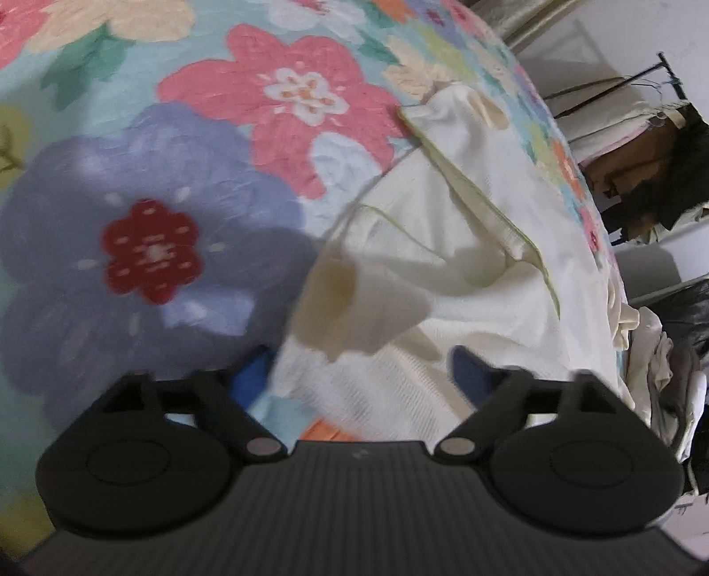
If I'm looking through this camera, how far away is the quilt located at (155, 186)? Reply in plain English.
The depth of the quilt located at (155, 186) is 5.1 in.
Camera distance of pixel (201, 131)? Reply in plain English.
Along the camera's viewing axis, pixel (201, 131) is 5.8 in out.
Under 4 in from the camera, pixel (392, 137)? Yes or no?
no
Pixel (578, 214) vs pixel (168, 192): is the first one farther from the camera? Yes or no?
yes
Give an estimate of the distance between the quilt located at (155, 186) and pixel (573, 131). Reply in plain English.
The segment joining the quilt located at (155, 186) and pixel (573, 131) has a length of 47.0 in.
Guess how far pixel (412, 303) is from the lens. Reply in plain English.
Measured from the camera, pixel (412, 303) is 6.1 in away.
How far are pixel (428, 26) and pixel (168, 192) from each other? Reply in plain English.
Pixel (428, 26) and pixel (168, 192) are 17.8 in apart.
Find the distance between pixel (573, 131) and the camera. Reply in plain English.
From where the picture was taken, pixel (573, 131) is about 34.2 in away.
